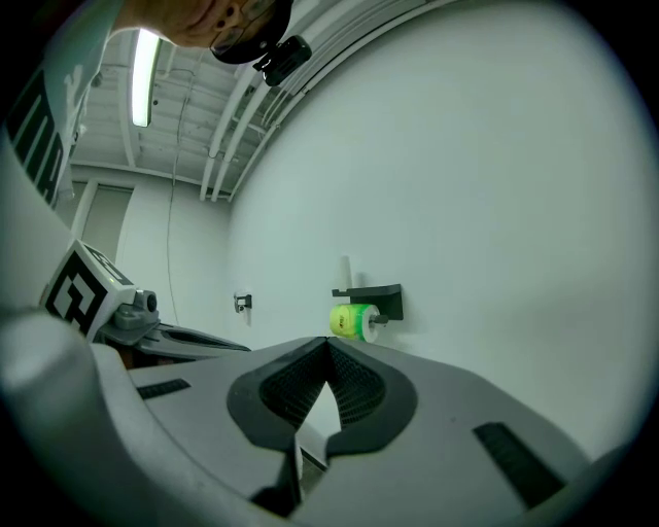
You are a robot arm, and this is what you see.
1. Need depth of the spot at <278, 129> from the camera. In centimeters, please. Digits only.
129.5
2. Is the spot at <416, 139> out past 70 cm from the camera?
No.
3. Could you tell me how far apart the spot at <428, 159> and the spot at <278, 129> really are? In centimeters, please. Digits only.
164.3
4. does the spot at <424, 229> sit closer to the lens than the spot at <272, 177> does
Yes.
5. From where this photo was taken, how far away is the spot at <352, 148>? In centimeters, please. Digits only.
54.7
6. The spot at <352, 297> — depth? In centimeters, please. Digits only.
47.3
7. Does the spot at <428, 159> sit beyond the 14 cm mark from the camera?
Yes.
